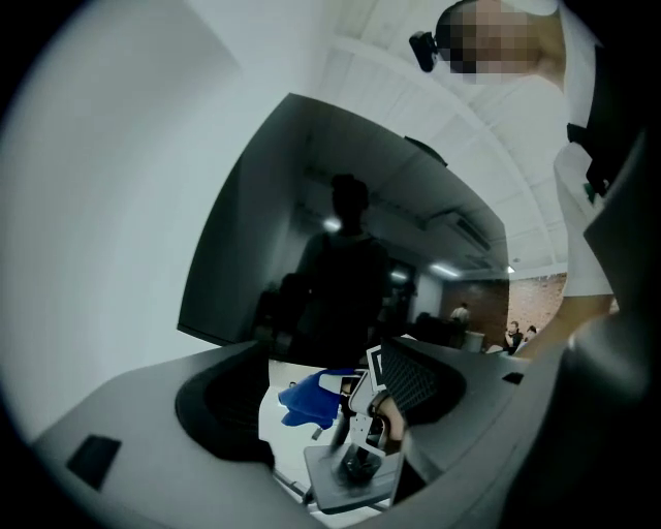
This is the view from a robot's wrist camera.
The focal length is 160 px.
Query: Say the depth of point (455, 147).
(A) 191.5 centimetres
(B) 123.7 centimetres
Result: B
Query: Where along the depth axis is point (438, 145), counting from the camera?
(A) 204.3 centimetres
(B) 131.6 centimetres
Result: B
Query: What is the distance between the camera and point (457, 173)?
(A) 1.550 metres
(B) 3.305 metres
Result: A
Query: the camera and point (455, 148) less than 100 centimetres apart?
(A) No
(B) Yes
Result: A
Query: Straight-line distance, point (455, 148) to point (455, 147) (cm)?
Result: 1.4 centimetres
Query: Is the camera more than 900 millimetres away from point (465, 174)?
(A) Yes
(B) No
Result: A
